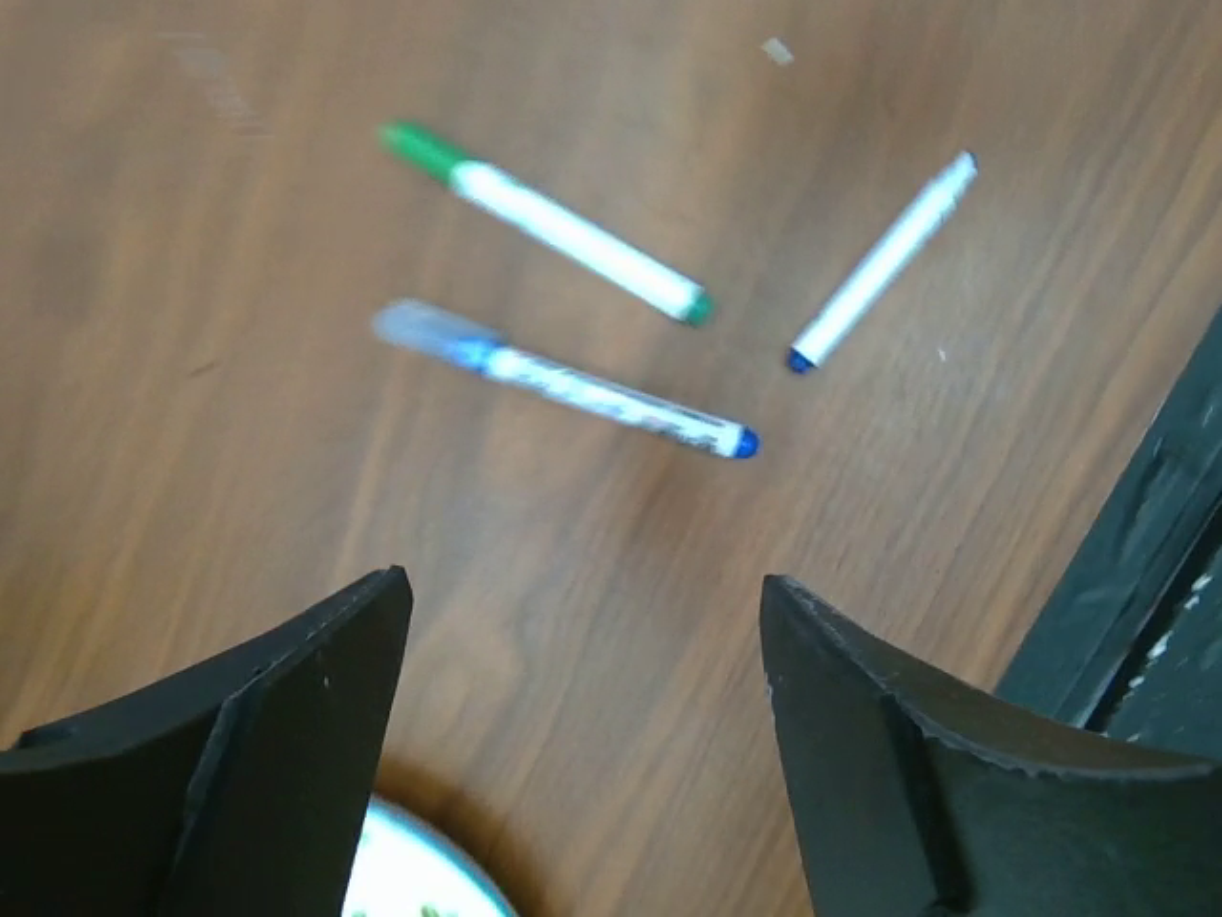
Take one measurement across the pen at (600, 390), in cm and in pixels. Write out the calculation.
Actual size ≈ 13.7 cm
Opposite edges: (379, 313), (757, 446)
Apparent size = sqrt((757 - 379)^2 + (446 - 313)^2) = 401 px
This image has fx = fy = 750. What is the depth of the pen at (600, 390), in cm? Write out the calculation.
Depth = focal length * actual size / apparent size = 750 * 13.7 / 401 = 25.6 cm
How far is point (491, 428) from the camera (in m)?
0.263
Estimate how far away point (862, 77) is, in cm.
23.4
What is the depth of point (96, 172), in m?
0.268
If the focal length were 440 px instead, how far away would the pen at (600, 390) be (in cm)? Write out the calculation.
Depth = focal length * actual size / apparent size = 440 * 13.7 / 401 = 15.0 cm
